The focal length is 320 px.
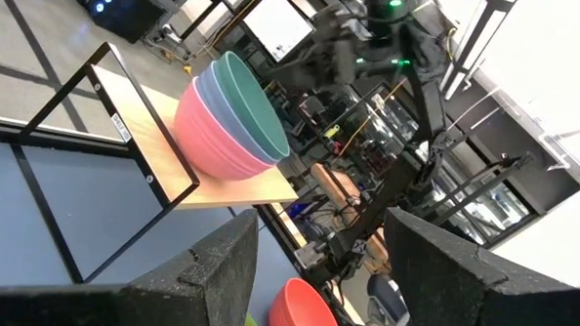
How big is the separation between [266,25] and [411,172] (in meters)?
3.127

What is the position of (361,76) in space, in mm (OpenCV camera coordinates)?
(108, -130, 475)

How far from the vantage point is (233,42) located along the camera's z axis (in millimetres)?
3458

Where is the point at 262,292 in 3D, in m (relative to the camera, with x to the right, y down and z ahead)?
(-0.051, 0.237, 0.575)

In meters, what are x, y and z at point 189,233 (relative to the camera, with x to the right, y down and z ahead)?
(-0.171, 0.121, 0.539)

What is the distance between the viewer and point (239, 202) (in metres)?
0.430

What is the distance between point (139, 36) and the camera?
8.261 ft

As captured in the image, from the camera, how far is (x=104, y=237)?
1.314 ft

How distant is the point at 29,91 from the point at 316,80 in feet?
5.076

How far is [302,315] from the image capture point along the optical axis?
0.581m

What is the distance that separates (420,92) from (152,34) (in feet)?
8.950

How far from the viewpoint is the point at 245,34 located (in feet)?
11.252

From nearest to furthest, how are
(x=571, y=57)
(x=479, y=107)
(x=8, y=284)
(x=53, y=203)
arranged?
(x=8, y=284)
(x=53, y=203)
(x=571, y=57)
(x=479, y=107)

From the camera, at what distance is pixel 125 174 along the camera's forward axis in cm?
51.0

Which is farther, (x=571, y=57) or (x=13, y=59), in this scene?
(x=571, y=57)

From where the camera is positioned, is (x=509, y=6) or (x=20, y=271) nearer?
(x=20, y=271)

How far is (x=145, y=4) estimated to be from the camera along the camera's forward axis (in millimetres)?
2324

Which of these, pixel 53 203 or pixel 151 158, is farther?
pixel 53 203

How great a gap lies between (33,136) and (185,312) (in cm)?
46.5

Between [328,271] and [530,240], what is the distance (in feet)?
9.143

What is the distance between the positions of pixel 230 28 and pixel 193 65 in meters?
0.596

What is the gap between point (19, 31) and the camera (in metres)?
1.645

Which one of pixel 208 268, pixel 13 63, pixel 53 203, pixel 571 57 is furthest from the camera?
pixel 571 57
